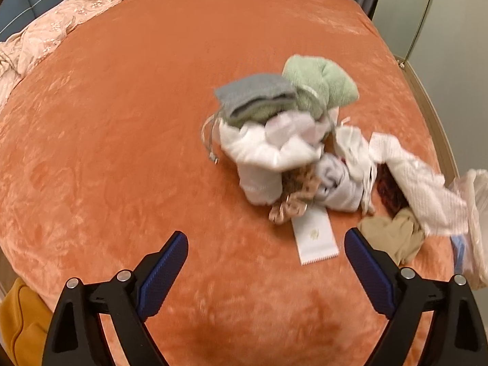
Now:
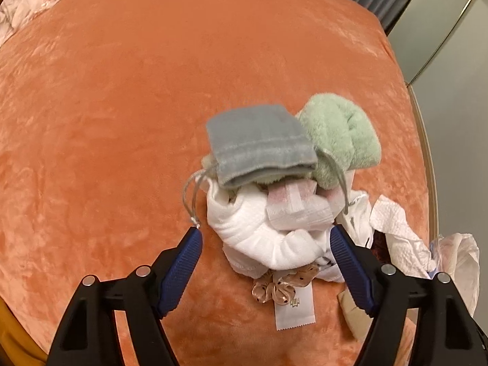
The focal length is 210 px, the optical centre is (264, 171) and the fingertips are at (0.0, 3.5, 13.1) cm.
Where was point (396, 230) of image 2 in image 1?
[391, 153]
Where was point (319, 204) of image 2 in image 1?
[303, 118]
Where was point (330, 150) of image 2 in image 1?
[306, 84]
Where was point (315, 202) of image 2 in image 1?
[301, 118]
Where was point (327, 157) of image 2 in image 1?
[305, 91]
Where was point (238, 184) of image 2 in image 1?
[241, 116]
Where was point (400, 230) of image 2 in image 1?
[395, 152]
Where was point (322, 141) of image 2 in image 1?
[299, 80]
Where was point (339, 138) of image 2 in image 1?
[311, 75]
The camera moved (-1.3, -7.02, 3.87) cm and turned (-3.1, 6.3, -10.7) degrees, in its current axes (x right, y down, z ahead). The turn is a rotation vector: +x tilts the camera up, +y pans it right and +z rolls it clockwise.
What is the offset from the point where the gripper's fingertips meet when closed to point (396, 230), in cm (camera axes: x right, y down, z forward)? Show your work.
In image 1: (391, 153)
Lens distortion: too large to triangulate
Estimated depth ≈ 19.2 cm
Right of the camera ≈ 14.4 cm
Down from the camera ≈ 6.5 cm
Offset = (right, down, depth) − fingertips = (14.4, 6.5, 19.2) − (0.0, 3.5, 13.1) = (14.4, 3.0, 6.1) cm
Between the fingers? no
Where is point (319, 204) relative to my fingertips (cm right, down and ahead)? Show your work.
In image 1: (303, 118)
Lens distortion: small
With the camera's turn undone = (303, 118) rotated by (3.1, -6.3, 10.7) degrees = (290, 113)
Shift in y = 113 − 204 = -91 px
Pixels from centre = 113 − 171 = -58 px
Depth = (focal length × move down − pixels from centre × move ahead) ÷ shift = (210 × (-7.02) − (-58) × 3.87) ÷ (-91) = (-1474.2 − (-224.46)) ÷ (-91) = -1249.74 ÷ (-91) = 13.7 cm
Right of the camera = (x − centre x) × depth ÷ focal length = (319 − 264) × 13.7 ÷ 210 = 3.6 cm
Down from the camera = (y − centre y) × depth ÷ focal length = (204 − 171) × 13.7 ÷ 210 = 2.2 cm
Offset = (right, down, depth) − fingertips = (3.6, 2.2, 13.7) − (0.0, 3.5, 13.1) = (3.6, -1.3, 0.6) cm
Between the fingers? maybe
